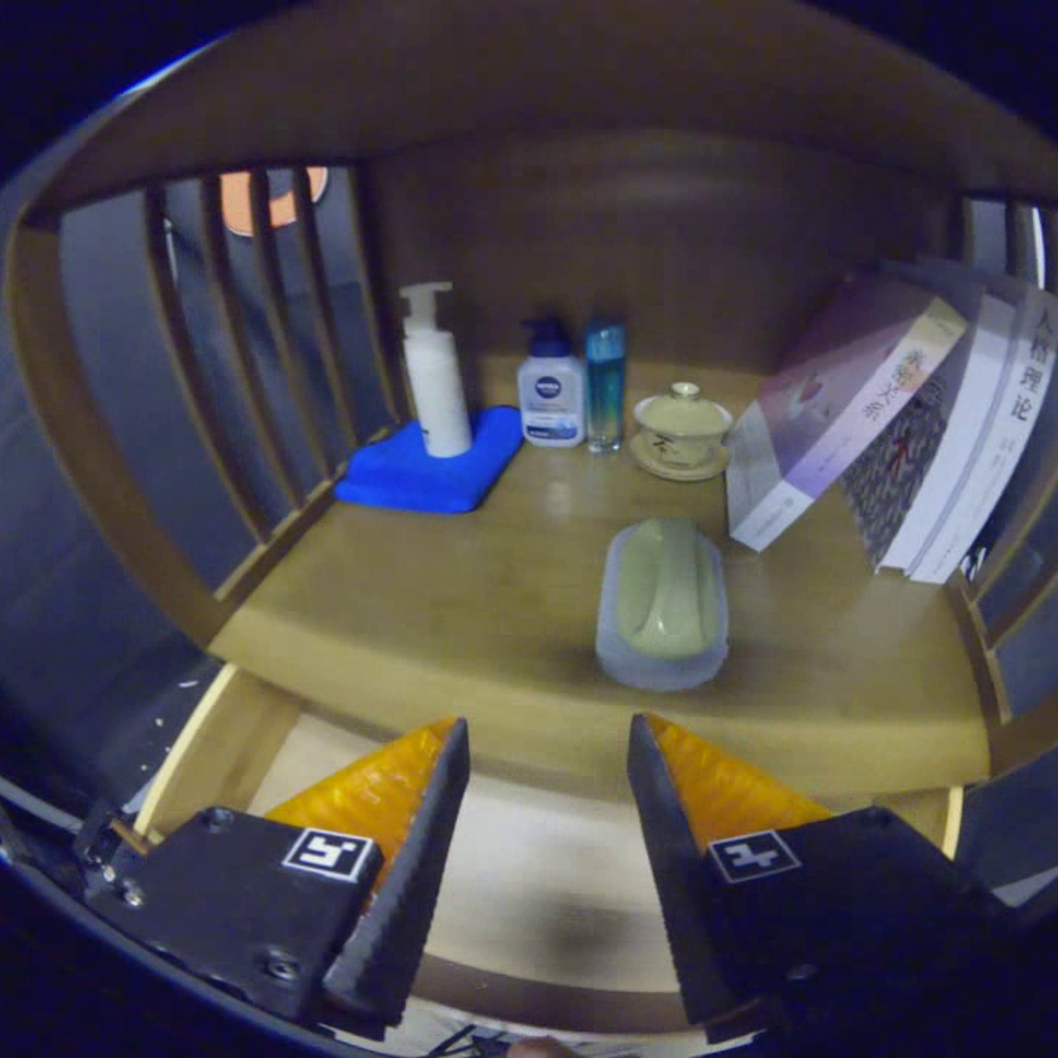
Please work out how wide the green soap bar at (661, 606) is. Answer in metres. ~0.053 m
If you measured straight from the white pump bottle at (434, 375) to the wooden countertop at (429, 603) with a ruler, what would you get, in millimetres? ~224 mm
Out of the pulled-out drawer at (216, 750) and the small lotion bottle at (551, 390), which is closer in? the pulled-out drawer
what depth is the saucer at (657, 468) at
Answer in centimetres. ~38.6 cm
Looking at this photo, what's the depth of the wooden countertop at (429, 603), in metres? ~0.300 m
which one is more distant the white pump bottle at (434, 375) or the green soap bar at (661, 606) the white pump bottle
